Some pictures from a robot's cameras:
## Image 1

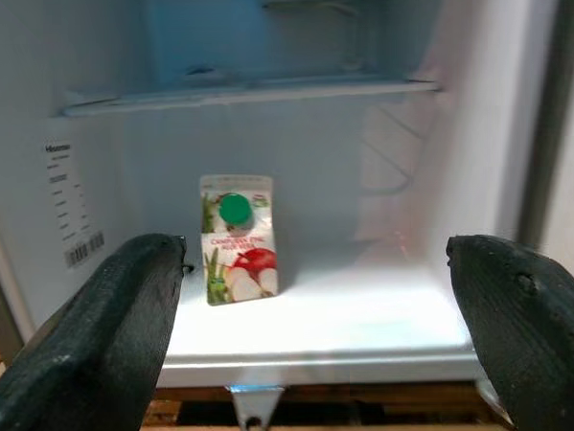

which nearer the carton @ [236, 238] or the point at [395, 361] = point at [395, 361]
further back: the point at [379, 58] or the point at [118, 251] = point at [379, 58]
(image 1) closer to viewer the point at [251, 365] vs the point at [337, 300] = point at [251, 365]
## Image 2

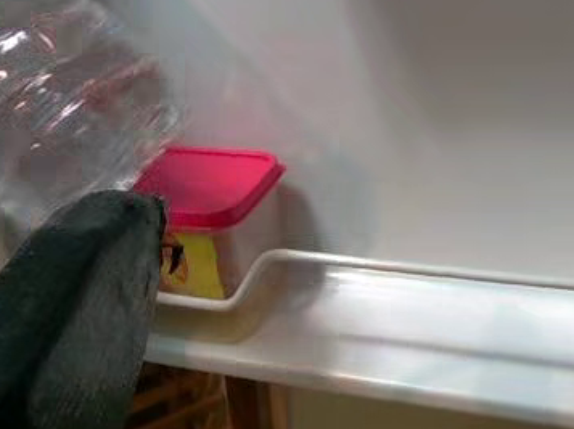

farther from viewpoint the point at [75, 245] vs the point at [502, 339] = point at [502, 339]
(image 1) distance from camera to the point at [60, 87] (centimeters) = 34
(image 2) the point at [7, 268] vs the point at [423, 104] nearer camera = point at [7, 268]
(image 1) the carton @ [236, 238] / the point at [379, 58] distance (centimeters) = 31
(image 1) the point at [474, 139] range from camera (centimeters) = 27
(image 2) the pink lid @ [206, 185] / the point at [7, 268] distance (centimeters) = 18
